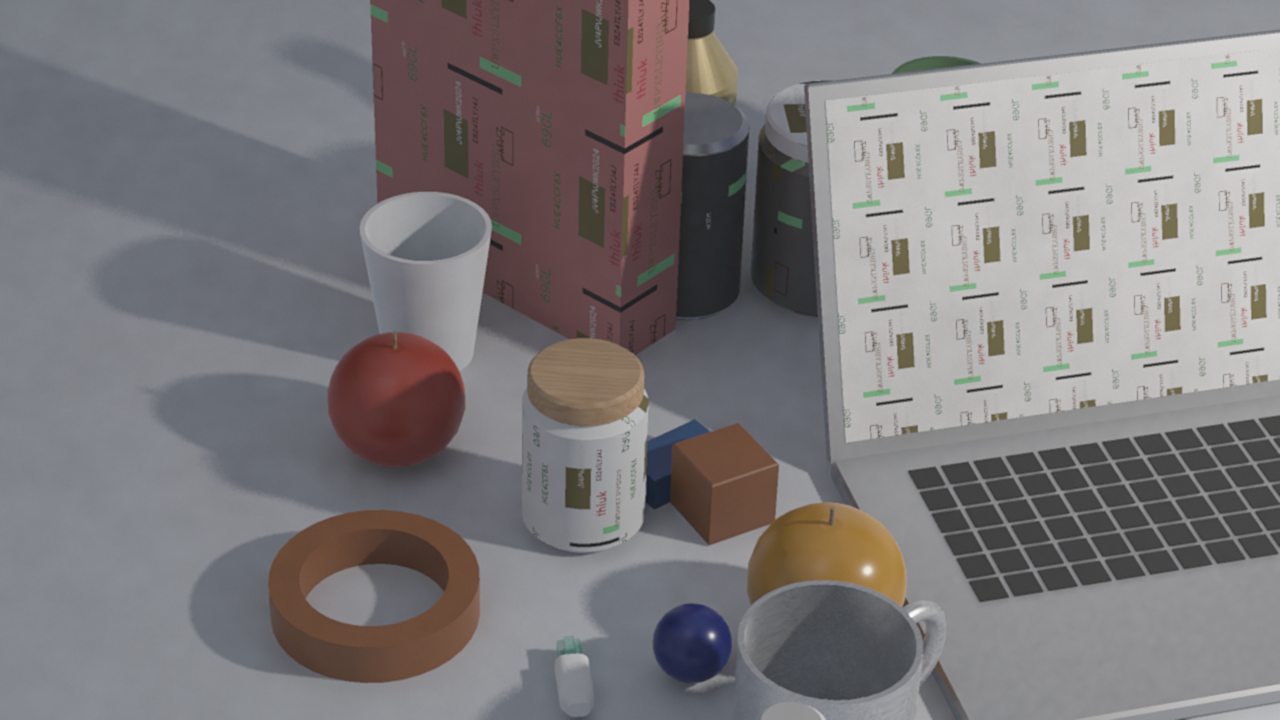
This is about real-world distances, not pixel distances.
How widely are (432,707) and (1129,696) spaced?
0.34 metres

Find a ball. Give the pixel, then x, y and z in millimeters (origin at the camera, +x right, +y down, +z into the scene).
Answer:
(692, 643), at (26, 139, 1355)

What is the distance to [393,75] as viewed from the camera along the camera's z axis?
1618mm

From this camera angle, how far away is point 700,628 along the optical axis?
1358mm

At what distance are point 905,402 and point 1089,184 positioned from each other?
0.16 m

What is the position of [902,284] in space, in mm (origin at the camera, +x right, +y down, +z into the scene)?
(143, -41, 1497)

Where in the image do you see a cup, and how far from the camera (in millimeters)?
(428, 267), 1524 millimeters

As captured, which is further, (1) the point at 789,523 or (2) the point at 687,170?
(2) the point at 687,170

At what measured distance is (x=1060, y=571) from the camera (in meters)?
1.44

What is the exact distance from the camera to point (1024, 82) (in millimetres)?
1489

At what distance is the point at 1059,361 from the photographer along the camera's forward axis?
1.53m

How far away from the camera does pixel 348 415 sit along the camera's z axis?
1479 mm

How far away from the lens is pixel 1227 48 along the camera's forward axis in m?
1.51

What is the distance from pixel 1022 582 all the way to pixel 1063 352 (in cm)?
16.0

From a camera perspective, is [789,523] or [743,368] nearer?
[789,523]

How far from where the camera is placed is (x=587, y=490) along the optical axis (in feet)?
4.68

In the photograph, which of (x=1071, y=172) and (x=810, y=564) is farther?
(x=1071, y=172)

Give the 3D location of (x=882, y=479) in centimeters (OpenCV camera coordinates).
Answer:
(13.2, 6.5, 149.8)

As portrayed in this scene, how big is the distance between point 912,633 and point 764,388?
12.38 inches
